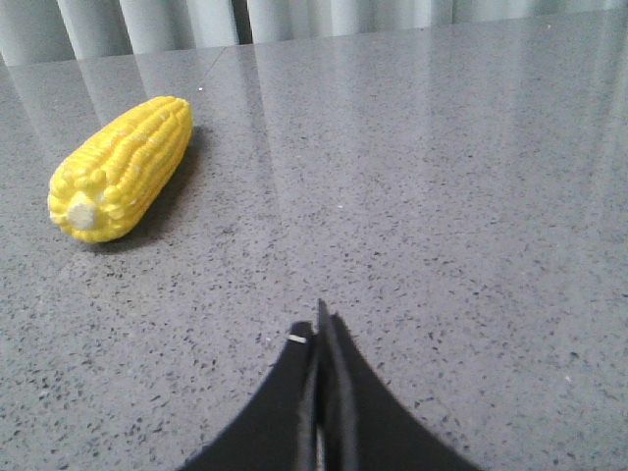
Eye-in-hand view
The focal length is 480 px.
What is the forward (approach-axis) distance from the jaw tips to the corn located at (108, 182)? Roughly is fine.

14 cm

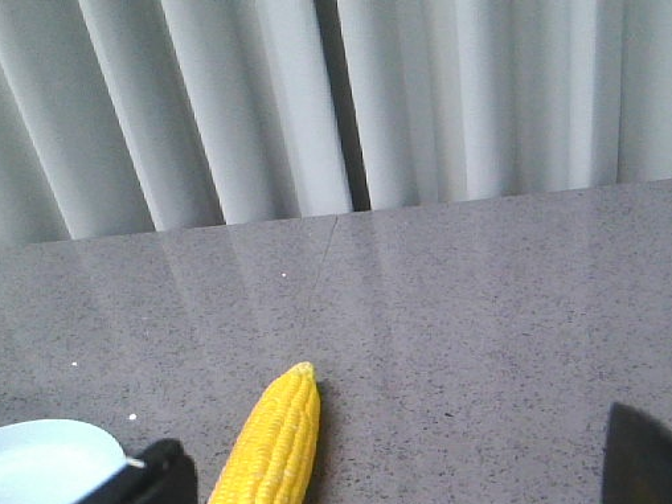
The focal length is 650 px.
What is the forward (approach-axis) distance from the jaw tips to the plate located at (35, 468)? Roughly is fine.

27 cm

